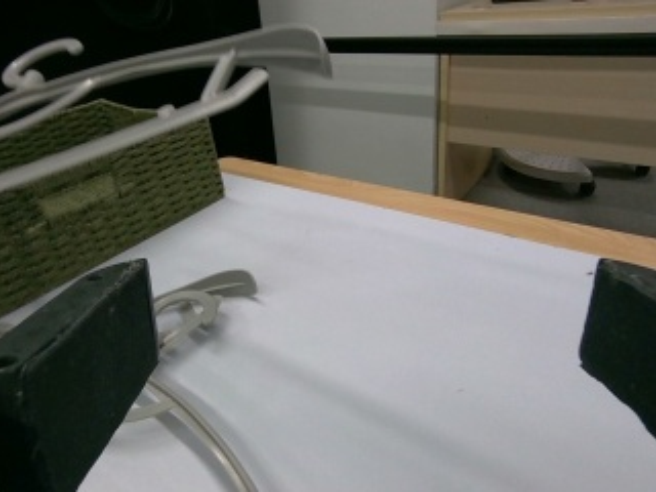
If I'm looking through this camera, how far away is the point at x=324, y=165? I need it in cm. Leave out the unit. 183.0
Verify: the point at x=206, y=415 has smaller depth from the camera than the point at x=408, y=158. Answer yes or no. Yes
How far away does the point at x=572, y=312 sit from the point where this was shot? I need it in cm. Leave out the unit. 36.1
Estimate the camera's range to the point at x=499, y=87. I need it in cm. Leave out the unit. 133.3
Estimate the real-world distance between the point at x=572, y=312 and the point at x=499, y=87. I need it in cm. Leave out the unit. 115.1
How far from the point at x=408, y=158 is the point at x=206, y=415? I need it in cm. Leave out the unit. 142.8
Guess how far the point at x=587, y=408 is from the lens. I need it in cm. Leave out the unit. 28.3
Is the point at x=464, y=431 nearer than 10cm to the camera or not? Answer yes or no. No
